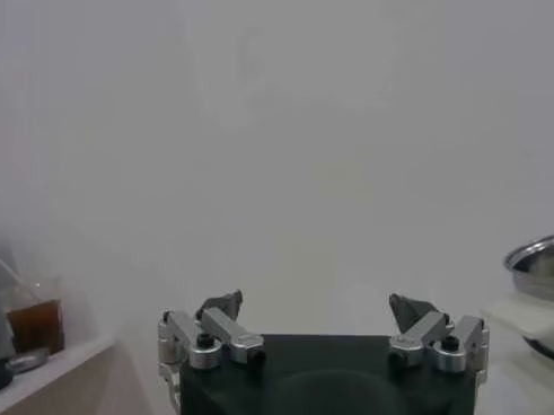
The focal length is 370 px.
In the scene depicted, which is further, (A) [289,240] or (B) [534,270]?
(A) [289,240]

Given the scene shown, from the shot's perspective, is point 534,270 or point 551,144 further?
point 551,144

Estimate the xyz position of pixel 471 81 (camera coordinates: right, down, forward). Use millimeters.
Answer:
(331, -214, 608)

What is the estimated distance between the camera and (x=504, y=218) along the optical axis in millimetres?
605

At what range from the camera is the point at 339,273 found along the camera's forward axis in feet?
2.12

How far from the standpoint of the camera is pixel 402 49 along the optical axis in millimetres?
622

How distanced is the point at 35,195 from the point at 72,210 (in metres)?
0.07

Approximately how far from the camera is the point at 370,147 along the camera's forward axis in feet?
2.07

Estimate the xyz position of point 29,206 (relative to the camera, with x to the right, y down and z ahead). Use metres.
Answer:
(-0.450, -0.001, 0.706)

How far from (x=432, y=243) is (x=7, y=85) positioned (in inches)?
32.01

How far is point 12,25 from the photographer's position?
70.0cm

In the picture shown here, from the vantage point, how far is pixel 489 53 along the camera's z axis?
0.60 m

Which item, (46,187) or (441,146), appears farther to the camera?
(46,187)

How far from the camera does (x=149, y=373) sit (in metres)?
0.69

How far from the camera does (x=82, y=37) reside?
68.6cm

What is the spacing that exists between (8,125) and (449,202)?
2.631ft

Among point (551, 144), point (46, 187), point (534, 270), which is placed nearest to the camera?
point (534, 270)

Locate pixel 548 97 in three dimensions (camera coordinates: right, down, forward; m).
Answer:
(0.459, -0.186, 0.591)

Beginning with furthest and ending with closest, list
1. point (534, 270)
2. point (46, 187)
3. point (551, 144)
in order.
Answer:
point (46, 187)
point (551, 144)
point (534, 270)

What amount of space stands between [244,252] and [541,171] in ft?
1.73

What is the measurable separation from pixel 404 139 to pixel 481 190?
15.7 centimetres

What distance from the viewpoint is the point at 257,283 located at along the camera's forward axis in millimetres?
664

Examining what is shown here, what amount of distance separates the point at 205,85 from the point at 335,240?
35.6 cm
